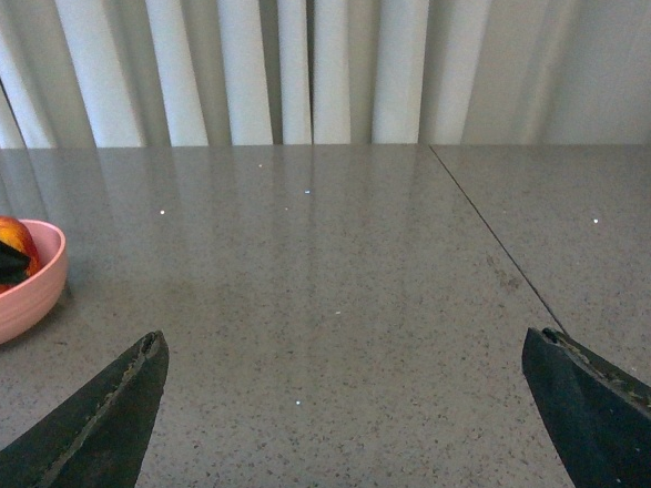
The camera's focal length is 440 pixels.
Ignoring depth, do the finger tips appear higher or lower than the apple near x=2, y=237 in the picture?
Lower.
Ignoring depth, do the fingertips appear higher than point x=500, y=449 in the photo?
Yes.
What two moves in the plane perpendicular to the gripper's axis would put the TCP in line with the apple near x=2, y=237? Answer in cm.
24.0 left, 10.0 down
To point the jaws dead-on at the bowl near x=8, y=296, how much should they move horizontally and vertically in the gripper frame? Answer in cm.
20.2 left, 10.9 down
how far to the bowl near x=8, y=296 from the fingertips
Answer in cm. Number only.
27.9
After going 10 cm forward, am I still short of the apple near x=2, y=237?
Yes.
